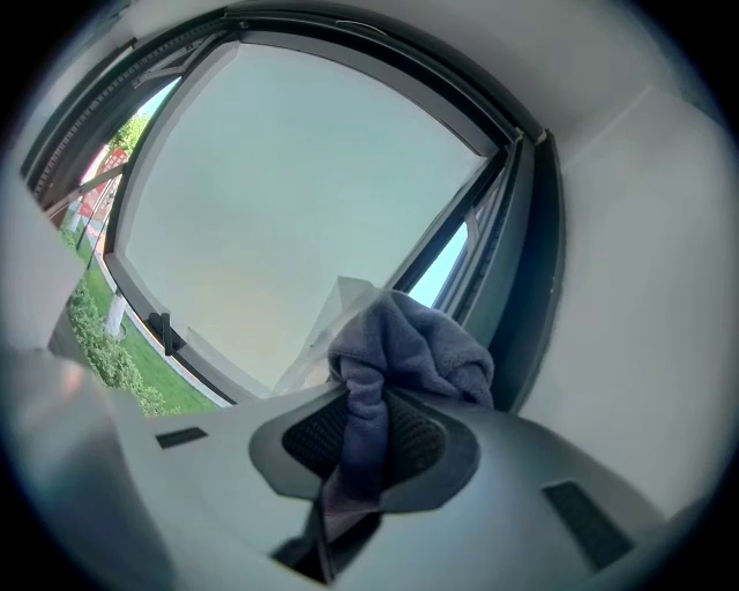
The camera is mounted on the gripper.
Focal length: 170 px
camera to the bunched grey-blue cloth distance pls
about 9.5 centimetres

